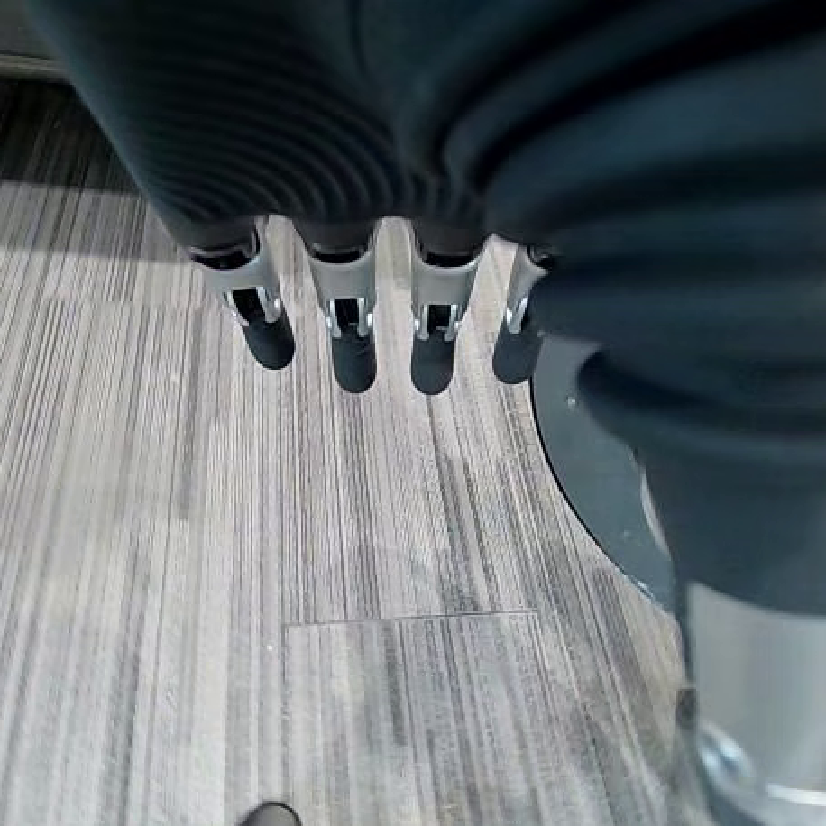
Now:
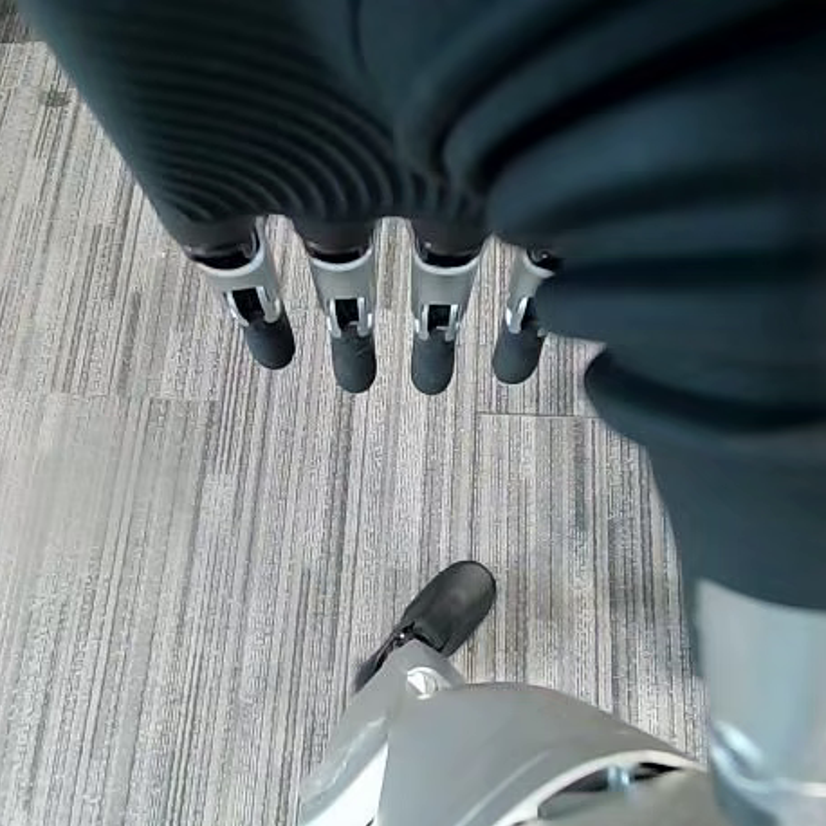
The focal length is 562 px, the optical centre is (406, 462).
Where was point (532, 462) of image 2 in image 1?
[347, 675]
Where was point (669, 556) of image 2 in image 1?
[490, 760]
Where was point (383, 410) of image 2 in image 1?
[178, 634]
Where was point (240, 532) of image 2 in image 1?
out of view
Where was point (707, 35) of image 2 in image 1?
on the gripper
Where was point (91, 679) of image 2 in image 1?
out of view
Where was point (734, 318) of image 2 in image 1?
on the gripper
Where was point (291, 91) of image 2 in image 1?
on the gripper
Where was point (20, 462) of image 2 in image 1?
out of view
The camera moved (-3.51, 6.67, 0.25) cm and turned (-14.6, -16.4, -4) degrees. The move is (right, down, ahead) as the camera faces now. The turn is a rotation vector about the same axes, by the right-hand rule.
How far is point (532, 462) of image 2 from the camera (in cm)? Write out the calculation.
Match in image 1: (347, 675)
Lens distortion: small
Corrected for the turn = (347, 675) rotated by (14.6, 16.4, 4) degrees = (499, 524)
Parallax in y = 524 - 462 = 62 px
Pixels from centre = 524 - 462 = 62 px
Depth = (focal length * move down - pixels from centre * move ahead) / parallax = (562 * 6.67 - 62 * 0.25) / 62 = (3748.54 - 15.5) / 62 = 3733.04 / 62 = 60.2 cm
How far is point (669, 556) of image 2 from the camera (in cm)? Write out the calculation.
Match in image 1: (490, 760)
Lens distortion: small
Corrected for the turn = (490, 760) rotated by (14.6, 16.4, 4) degrees = (633, 621)
Parallax in y = 621 - 556 = 65 px
Pixels from centre = 621 - 462 = 159 px
Depth = (focal length * move down - pixels from centre * move ahead) / parallax = (562 * 6.67 - 159 * 0.25) / 65 = (3748.54 - 39.75) / 65 = 3708.79 / 65 = 57.1 cm
